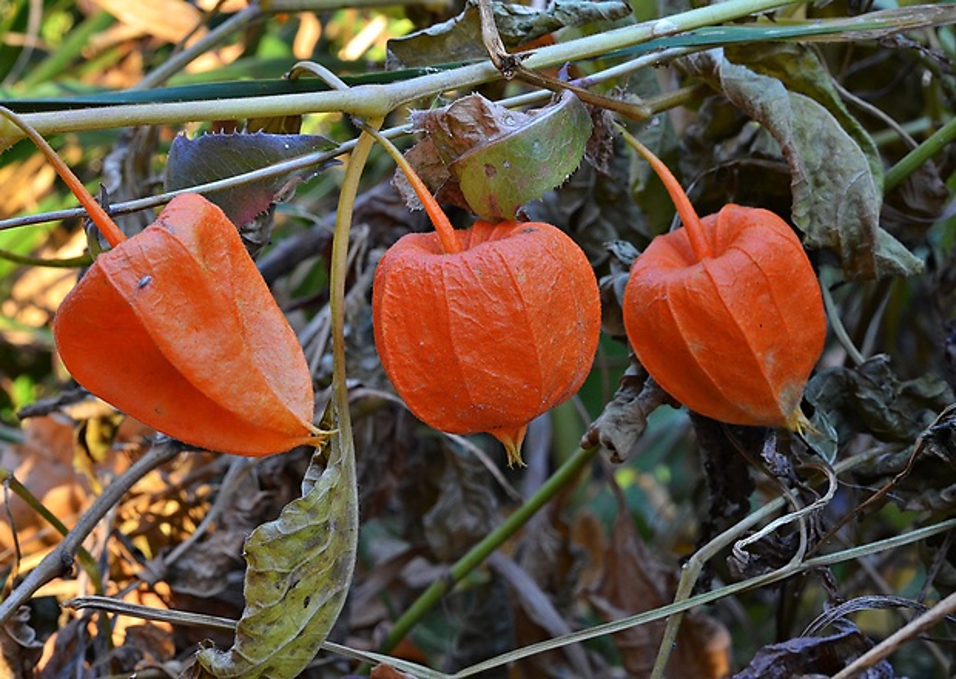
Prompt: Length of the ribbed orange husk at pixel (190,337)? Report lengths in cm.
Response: 5

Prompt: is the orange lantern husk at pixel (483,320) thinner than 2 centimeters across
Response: nope

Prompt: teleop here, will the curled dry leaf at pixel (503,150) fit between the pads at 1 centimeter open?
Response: nope

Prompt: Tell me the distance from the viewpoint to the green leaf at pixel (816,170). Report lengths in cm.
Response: 38

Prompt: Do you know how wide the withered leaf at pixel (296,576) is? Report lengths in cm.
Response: 2

